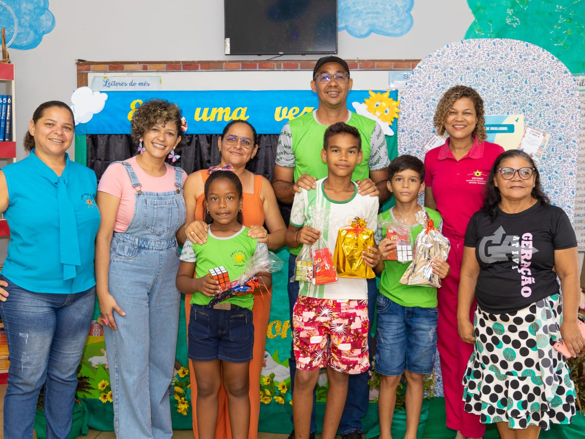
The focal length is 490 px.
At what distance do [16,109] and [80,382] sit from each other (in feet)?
9.74

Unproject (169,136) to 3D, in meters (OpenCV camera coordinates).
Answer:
(-0.69, -0.47, 2.76)

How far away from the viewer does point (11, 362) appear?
8.26 ft

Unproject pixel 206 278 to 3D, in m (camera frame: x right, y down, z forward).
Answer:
(-0.43, 0.30, 2.46)

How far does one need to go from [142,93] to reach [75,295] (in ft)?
5.09

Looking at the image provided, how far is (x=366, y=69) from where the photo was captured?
162 inches

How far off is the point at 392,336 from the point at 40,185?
2054 mm

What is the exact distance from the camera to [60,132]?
2558 millimetres

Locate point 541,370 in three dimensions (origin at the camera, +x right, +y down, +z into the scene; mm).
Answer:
(1239, 754, 2473)

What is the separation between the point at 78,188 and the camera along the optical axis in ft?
8.62

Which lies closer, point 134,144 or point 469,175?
point 469,175

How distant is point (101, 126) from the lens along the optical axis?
3.47 meters

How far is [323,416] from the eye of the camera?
129 inches

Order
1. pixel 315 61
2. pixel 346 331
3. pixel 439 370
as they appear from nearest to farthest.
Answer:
pixel 346 331 → pixel 439 370 → pixel 315 61

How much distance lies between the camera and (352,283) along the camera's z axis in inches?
104

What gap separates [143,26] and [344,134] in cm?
316

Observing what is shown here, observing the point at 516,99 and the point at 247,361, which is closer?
the point at 247,361

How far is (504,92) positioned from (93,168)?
9.43 feet

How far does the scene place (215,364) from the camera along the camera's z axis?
2610 mm

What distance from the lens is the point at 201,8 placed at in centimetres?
480

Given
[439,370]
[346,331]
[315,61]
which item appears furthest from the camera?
[315,61]

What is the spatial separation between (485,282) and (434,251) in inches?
11.7

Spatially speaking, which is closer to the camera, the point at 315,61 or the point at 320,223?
the point at 320,223
